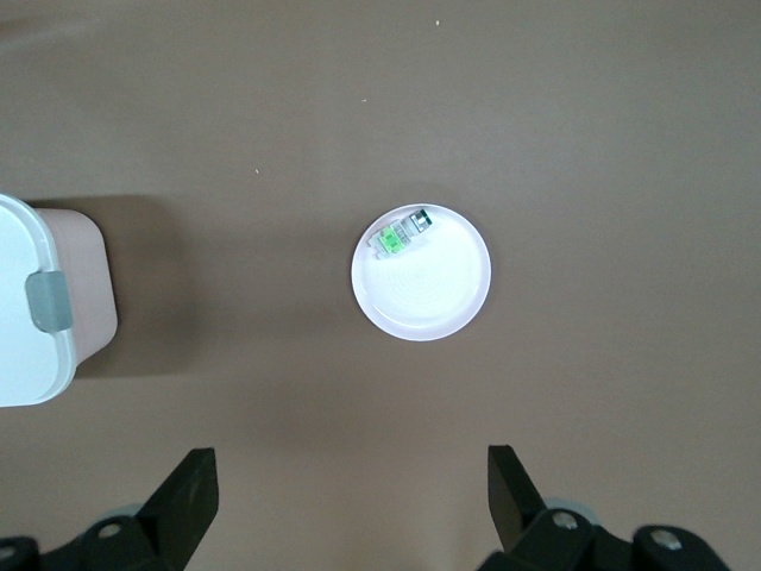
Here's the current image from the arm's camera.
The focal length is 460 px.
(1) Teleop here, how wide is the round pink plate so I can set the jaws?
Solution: roughly 0.188 metres
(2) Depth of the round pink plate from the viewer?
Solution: roughly 0.632 metres
